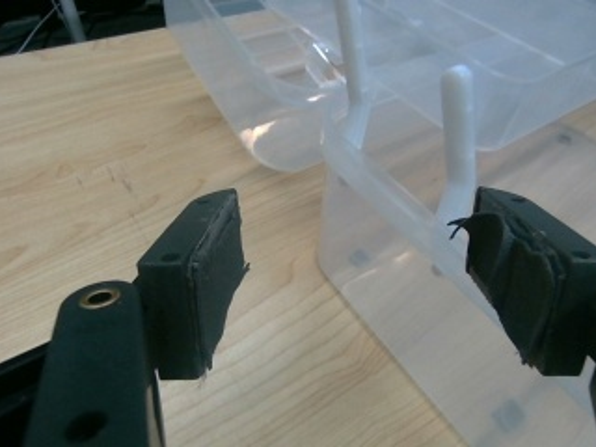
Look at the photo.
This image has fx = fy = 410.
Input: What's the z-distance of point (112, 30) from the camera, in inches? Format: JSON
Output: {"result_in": 69.4}
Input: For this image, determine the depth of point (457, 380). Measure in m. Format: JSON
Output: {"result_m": 0.208}
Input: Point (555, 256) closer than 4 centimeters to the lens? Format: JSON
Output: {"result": false}
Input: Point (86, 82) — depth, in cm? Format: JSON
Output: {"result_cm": 37.6}
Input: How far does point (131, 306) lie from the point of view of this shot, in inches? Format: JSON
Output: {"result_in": 2.8}
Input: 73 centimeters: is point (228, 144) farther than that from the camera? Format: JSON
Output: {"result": false}
